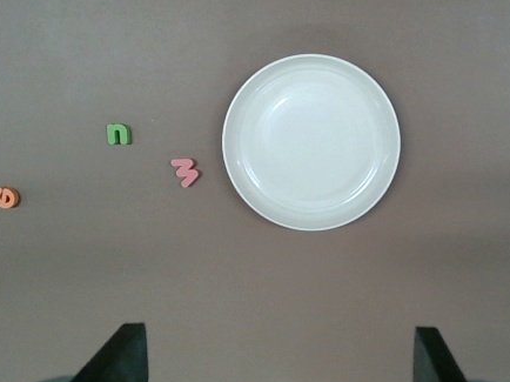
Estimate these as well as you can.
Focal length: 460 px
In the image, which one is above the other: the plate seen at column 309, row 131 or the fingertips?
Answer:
the plate seen at column 309, row 131
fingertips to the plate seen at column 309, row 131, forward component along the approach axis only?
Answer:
around 0.370 m
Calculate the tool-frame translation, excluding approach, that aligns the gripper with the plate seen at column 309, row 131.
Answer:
right by 0.009 m, up by 0.063 m
